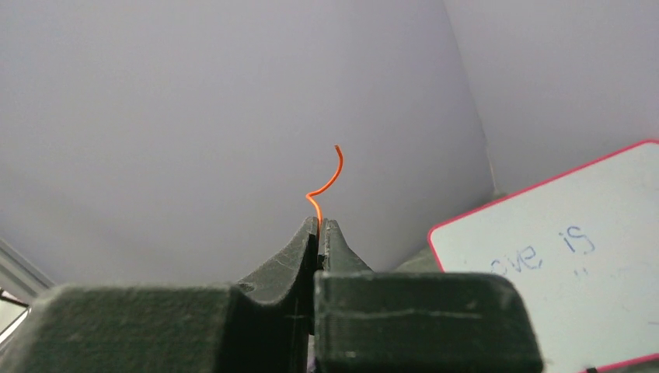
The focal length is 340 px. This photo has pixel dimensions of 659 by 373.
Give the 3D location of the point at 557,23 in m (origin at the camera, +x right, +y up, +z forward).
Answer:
(0.395, 0.287, 0.593)

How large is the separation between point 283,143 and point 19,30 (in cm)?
45.0

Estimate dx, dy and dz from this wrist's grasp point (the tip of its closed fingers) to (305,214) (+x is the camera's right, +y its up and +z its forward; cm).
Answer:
(-6.4, -5.1, 63.8)

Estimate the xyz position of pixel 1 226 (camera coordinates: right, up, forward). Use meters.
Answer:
(-0.568, -0.071, 0.567)

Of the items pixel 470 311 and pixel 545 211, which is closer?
pixel 470 311

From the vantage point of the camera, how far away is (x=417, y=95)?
2.688 ft

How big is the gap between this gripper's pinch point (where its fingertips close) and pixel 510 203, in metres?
0.57

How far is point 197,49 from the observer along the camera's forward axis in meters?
0.61

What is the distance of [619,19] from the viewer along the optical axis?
510 mm

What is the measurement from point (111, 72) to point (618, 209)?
2.890ft

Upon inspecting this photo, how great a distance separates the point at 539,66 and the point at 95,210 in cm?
90.0

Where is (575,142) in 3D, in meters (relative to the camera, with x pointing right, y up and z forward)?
(0.497, 0.087, 0.691)

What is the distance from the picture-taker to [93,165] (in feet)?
1.96

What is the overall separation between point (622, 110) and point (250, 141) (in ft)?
2.24

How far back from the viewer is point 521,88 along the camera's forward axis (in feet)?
2.42

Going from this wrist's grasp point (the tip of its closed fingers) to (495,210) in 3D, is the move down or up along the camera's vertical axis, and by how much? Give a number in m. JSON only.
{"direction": "down", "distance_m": 0.030}

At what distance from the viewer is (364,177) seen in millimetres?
822

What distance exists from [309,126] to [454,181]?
1.484 feet

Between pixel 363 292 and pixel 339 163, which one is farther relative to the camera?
pixel 339 163

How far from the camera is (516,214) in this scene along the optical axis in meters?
0.61

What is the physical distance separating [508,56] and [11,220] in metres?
1.00

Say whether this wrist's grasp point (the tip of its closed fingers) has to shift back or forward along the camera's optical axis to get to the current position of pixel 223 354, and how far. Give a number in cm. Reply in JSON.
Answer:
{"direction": "back", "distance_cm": 11.7}

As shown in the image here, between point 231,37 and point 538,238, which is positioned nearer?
point 538,238

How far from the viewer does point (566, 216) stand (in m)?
0.58

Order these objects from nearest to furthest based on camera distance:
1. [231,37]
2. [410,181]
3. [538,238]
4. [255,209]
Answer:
[538,238]
[231,37]
[255,209]
[410,181]

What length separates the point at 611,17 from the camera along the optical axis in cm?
51.8

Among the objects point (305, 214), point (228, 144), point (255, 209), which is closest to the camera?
point (228, 144)
